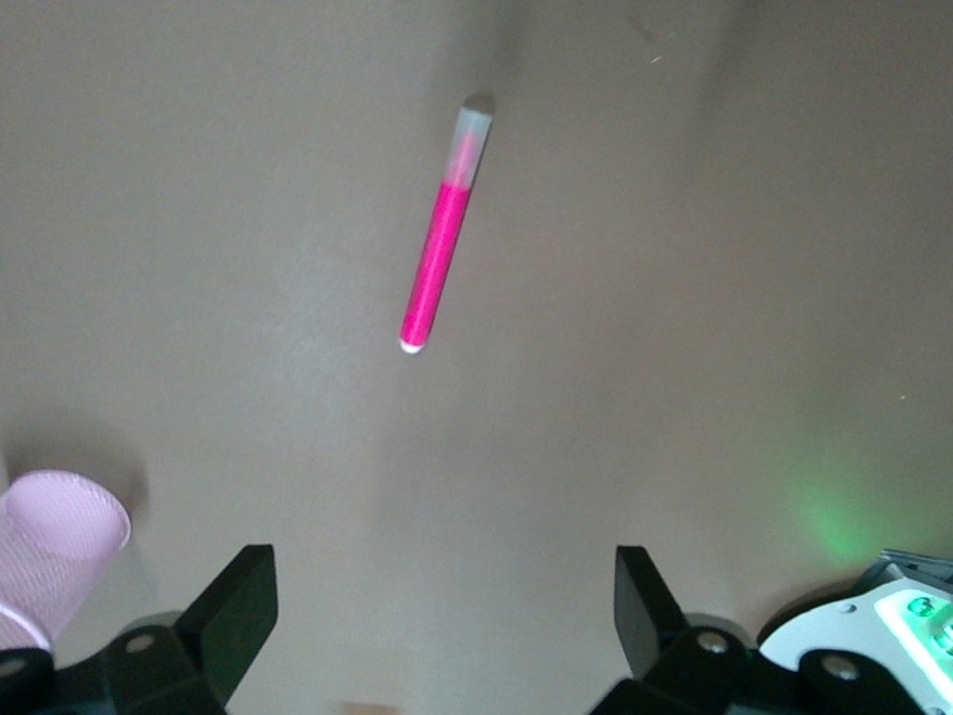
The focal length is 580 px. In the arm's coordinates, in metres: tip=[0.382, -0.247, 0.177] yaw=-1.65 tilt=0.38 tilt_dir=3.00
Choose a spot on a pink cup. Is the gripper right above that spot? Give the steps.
Pink cup: at (64, 528)
Going straight down, the gripper lands at: (468, 323)
Error right in the picture ≈ -0.260 m
Error up in the picture ≈ -0.122 m
Picture right, in the arm's axes = (cos(yaw), sin(yaw)) = (cos(-1.65), sin(-1.65)) = (-0.079, -0.997)
Picture up, in the arm's axes = (-sin(yaw), cos(yaw)) = (0.997, -0.079)
Move = error right × picture right + error up × picture up = -0.260 × (-0.079, -0.997) + (-0.122) × (0.997, -0.079) = (-0.101, 0.269) m
Goal = tip + move = (0.382, -0.247) + (-0.101, 0.269) = (0.281, 0.022) m
Distance to move = √((-0.101)² + 0.269²) = 0.287 m
Lined up (within 0.02 m)? 0.287 ≥ 0.02, so no
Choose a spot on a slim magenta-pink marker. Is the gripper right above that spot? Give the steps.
Slim magenta-pink marker: at (474, 122)
Going straight down, the gripper lands at: (468, 323)
Error right in the picture ≈ 0.005 m
Error up in the picture ≈ 0.110 m
Picture right, in the arm's axes = (cos(yaw), sin(yaw)) = (cos(-1.65), sin(-1.65)) = (-0.079, -0.997)
Picture up, in the arm's axes = (-sin(yaw), cos(yaw)) = (0.997, -0.079)
Move = error right × picture right + error up × picture up = 0.005 × (-0.079, -0.997) + 0.110 × (0.997, -0.079) = (0.109, -0.014) m
Goal = tip + move = (0.382, -0.247) + (0.109, -0.014) = (0.491, -0.261) m
Distance to move = √(0.109² + (-0.014)²) = 0.110 m
Lined up (within 0.02 m)? 0.110 ≥ 0.02, so no
